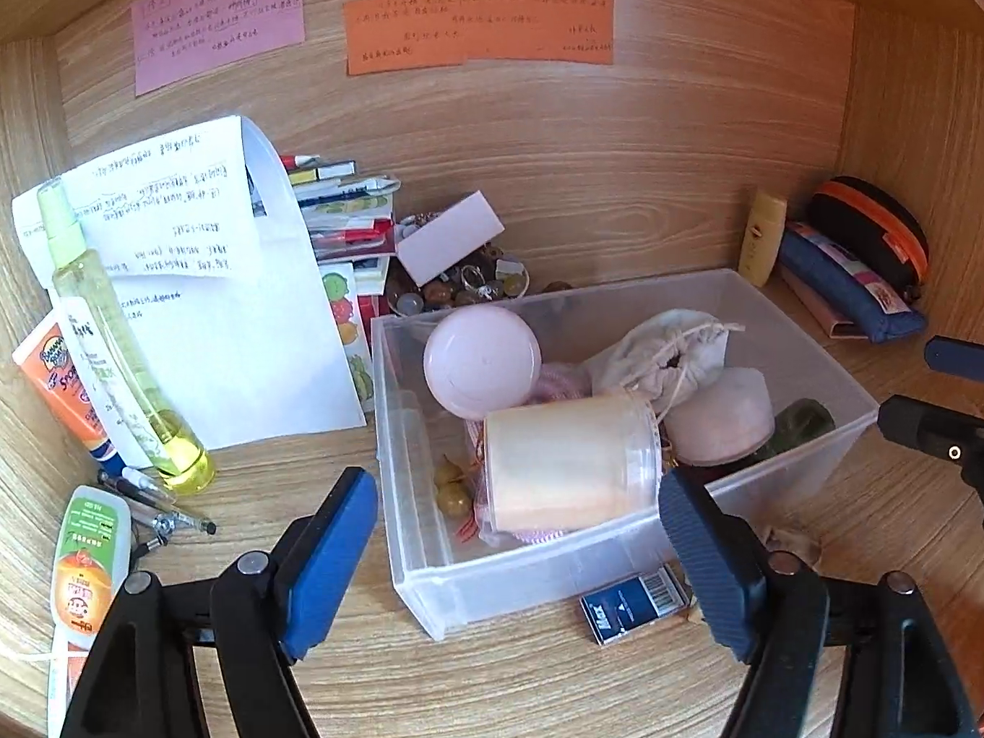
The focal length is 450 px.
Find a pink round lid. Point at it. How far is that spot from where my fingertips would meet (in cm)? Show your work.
Where the fingertips would meet: pixel (519, 473), depth ≈ 13.1 cm
Pink round lid: pixel (480, 361), depth ≈ 22.8 cm
Ahead = object depth - fingertip depth = 22.8 - 13.1 = 9.7 cm
Right of the fingertips ≈ -2.0 cm
Down from the fingertips ≈ -3.3 cm
Total distance = √(ahead² + right² + down²) = √(9.7² + (-2.0)² + (-3.3)²) = 10.4 cm
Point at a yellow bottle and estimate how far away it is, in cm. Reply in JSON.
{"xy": [187, 452], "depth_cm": 22.4}
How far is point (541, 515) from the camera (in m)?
0.166
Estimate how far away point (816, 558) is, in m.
0.188
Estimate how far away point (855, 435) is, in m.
0.187
